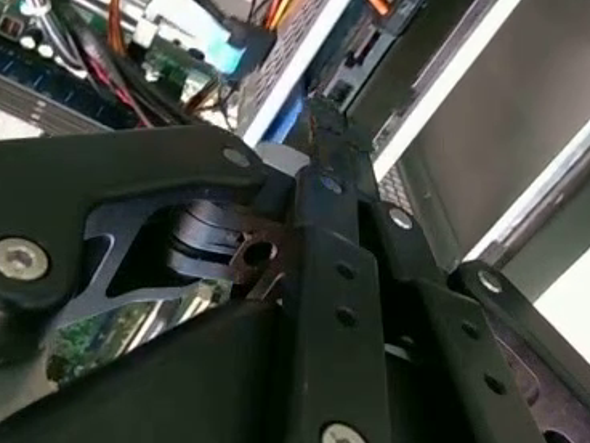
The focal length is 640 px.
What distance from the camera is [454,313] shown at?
3.79 inches

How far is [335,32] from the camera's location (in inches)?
7.31

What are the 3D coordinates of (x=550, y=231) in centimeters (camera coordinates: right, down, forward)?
(7.7, 0.3, 19.3)

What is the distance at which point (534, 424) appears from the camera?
82 mm

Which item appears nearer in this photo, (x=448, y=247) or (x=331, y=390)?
(x=331, y=390)

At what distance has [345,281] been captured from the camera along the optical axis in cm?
9.1

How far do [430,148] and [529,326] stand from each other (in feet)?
0.697

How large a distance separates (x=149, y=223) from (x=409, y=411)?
0.169 ft

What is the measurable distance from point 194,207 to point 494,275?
0.190 feet

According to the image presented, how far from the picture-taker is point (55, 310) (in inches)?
2.75

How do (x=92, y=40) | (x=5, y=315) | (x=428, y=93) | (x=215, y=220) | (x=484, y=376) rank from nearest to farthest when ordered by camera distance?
1. (x=5, y=315)
2. (x=484, y=376)
3. (x=215, y=220)
4. (x=428, y=93)
5. (x=92, y=40)

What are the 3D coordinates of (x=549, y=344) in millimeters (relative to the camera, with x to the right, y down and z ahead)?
(42, 20, 108)

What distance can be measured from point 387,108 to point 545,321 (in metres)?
0.095

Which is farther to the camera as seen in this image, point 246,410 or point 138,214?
point 138,214

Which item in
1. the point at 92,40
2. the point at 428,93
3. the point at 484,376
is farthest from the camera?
the point at 92,40

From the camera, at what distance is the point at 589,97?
21.6 centimetres

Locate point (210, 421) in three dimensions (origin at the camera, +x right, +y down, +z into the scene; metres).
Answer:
(-0.009, 0.021, 0.069)

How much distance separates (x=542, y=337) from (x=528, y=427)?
0.032 meters

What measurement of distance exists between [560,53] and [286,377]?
21.4 centimetres

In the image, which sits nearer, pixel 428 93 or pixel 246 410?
pixel 246 410

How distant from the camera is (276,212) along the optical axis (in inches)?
4.58

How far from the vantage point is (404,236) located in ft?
0.398

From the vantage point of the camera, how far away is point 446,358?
8.7cm
